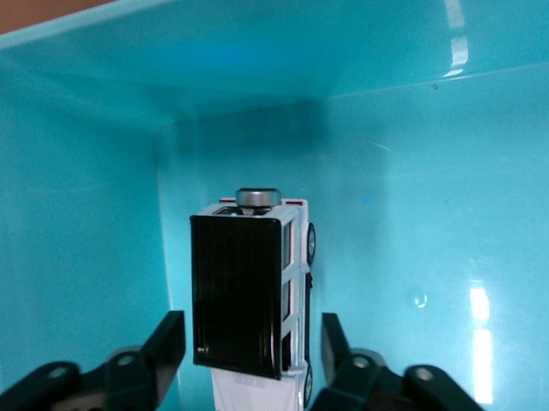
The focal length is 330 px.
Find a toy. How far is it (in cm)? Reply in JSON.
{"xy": [254, 239], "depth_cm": 13.0}
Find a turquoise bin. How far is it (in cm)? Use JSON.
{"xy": [397, 113], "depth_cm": 17.0}
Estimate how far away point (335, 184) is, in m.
0.179
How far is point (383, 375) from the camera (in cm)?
11.0
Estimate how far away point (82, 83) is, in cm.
14.9
